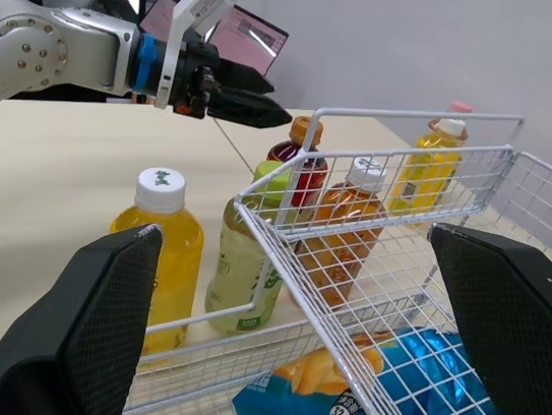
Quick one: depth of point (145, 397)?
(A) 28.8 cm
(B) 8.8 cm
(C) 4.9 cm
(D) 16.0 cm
A
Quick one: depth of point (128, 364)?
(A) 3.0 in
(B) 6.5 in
A
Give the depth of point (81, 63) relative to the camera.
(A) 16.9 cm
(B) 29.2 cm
B
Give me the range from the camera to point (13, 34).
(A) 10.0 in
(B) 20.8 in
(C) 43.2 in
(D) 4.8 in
A
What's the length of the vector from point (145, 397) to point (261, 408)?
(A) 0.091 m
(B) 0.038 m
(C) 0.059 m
A
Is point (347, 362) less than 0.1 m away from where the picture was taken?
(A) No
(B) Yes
A
